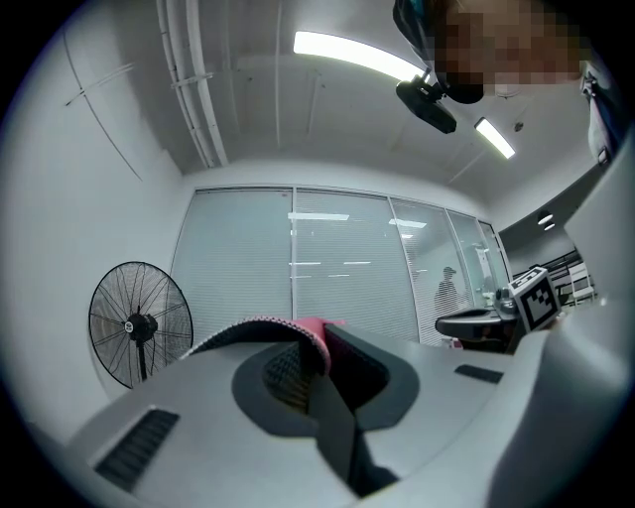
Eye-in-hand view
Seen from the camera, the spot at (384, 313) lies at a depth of 3.7 feet.
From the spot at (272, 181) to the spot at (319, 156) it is 2.4 feet.
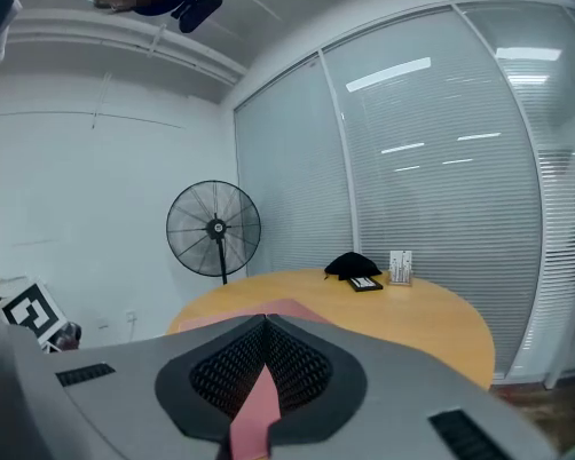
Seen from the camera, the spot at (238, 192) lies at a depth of 4.3 feet.
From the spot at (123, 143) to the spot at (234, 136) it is 3.4 feet.
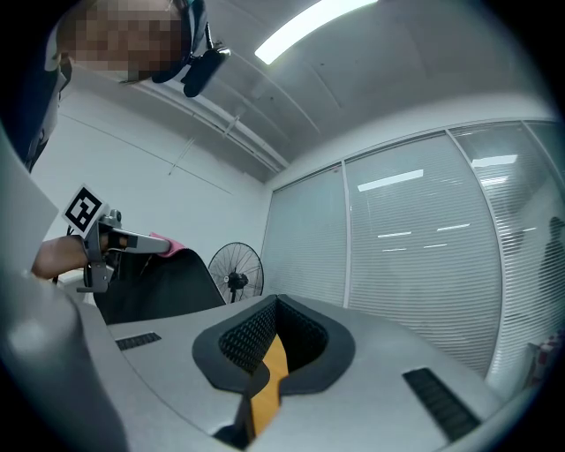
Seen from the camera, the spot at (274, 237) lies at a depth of 5.1 feet.
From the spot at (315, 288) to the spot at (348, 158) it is 4.1 feet.
